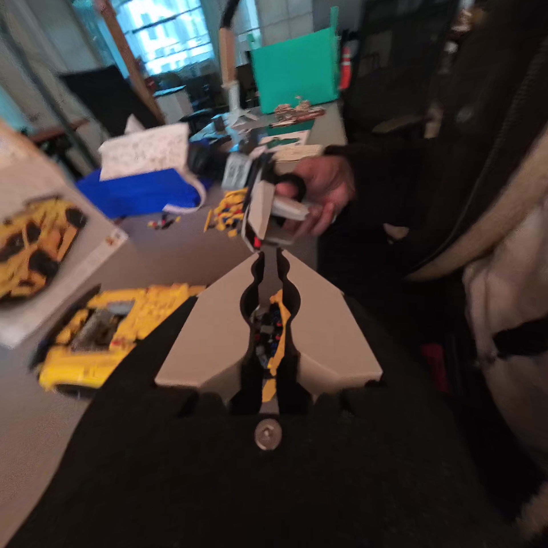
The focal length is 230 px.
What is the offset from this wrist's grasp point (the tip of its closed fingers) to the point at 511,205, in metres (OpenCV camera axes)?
(0.212, -0.046, 0.052)

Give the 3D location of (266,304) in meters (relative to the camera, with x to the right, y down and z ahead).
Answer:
(-0.010, 0.040, 0.300)

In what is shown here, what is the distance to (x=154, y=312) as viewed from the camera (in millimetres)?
230

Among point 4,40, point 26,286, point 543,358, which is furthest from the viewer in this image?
point 4,40

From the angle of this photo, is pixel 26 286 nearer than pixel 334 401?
No

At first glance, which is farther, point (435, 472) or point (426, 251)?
point (426, 251)

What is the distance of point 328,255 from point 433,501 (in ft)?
0.945

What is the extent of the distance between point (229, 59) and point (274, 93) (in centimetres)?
35.6

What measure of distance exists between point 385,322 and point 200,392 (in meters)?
0.213

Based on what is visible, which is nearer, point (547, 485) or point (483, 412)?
point (547, 485)

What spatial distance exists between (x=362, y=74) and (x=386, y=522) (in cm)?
146.3

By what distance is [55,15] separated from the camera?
11.930ft

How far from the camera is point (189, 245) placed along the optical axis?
44.1 cm

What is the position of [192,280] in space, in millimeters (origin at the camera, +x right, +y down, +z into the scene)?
(-130, 10, 365)

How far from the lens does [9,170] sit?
360 mm

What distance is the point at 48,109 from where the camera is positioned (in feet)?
11.214

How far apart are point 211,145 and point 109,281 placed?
302mm

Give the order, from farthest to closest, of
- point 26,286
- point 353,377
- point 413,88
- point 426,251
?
point 413,88 → point 26,286 → point 426,251 → point 353,377

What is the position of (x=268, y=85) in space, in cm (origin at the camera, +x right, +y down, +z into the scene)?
(-2.7, -95.7, 116.5)

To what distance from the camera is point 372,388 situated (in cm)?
6.3

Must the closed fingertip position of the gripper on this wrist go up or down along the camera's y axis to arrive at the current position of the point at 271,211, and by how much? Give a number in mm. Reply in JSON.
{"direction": "up", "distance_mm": 44}

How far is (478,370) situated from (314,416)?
0.270 metres

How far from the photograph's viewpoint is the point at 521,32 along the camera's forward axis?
0.161 m

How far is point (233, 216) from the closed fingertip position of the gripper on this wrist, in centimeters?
34.9

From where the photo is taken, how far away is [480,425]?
7.94 inches

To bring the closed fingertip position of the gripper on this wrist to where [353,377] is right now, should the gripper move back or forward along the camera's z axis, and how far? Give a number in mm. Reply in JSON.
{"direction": "back", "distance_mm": 88}

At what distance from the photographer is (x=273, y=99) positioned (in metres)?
1.202
